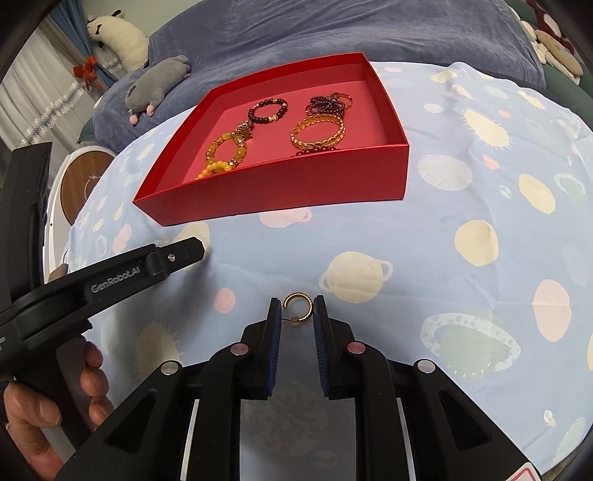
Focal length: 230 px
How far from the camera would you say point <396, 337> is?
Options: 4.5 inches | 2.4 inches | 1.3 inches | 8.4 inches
4.5 inches
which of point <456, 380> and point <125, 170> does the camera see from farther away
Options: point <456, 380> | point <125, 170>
point <125, 170>
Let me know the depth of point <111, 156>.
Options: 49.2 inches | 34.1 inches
34.1 inches
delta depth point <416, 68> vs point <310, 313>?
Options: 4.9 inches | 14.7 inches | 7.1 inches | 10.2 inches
4.9 inches
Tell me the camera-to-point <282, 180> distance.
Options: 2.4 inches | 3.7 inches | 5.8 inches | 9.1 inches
5.8 inches
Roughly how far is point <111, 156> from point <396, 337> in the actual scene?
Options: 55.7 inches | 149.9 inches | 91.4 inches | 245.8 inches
55.7 inches
